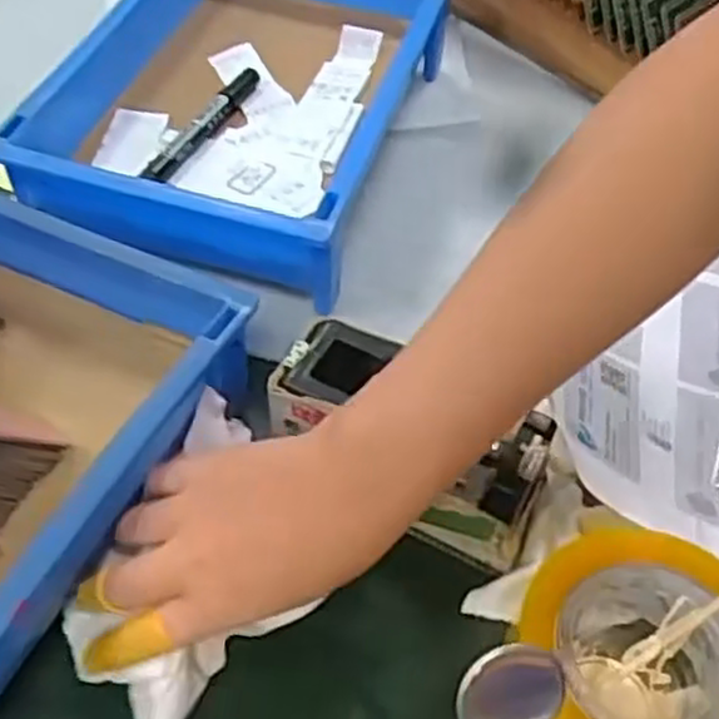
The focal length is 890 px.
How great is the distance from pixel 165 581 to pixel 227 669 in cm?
6.6

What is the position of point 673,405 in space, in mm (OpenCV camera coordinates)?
(180, 26, 511)

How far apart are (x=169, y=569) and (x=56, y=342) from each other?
0.557ft

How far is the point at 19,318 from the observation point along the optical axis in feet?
1.616

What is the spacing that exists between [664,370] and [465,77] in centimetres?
29.6

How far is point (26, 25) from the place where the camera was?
753 millimetres

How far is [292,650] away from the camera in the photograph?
1.389 feet

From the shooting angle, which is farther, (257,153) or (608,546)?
(257,153)

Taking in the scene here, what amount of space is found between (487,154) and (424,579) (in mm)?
315

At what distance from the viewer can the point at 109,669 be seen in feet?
1.312

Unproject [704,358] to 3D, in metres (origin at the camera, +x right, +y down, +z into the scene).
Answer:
(0.206, -0.001, 0.532)

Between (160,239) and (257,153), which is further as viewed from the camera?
(257,153)

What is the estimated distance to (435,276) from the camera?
1.842 feet

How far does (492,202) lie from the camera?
0.604 metres

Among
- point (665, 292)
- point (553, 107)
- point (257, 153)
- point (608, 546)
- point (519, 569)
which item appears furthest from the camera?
point (553, 107)

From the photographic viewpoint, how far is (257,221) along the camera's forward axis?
1.573 ft

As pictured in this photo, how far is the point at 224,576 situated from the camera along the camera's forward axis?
14.52 inches

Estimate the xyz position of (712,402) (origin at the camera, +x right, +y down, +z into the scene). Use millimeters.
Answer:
(205, 25, 520)

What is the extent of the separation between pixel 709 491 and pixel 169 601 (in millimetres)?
287

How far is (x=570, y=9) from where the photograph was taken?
0.648m

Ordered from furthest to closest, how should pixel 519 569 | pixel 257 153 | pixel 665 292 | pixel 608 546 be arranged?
pixel 257 153 > pixel 519 569 > pixel 608 546 > pixel 665 292

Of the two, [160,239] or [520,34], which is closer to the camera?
[160,239]
